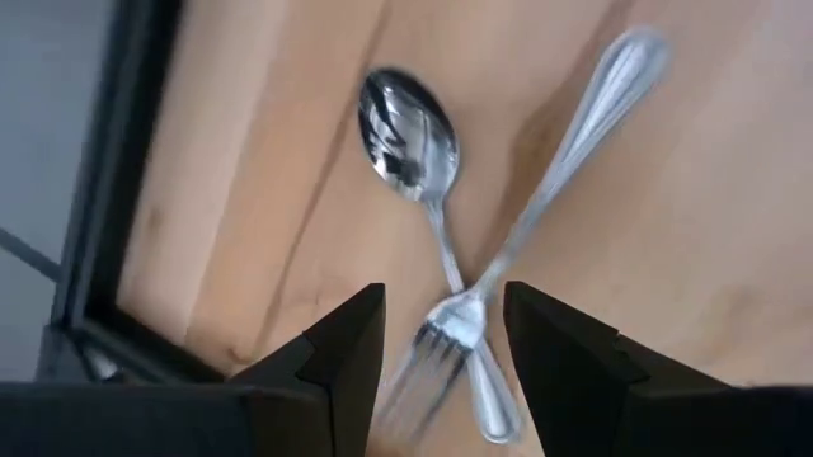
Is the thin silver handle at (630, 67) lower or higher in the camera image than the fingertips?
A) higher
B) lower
A)
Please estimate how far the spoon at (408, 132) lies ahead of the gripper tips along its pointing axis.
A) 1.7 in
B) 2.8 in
B)
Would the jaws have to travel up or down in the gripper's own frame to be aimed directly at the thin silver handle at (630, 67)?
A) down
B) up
B)
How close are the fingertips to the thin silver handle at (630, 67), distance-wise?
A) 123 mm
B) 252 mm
A)
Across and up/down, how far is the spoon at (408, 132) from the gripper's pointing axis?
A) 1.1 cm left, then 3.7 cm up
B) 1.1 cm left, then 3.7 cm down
A)
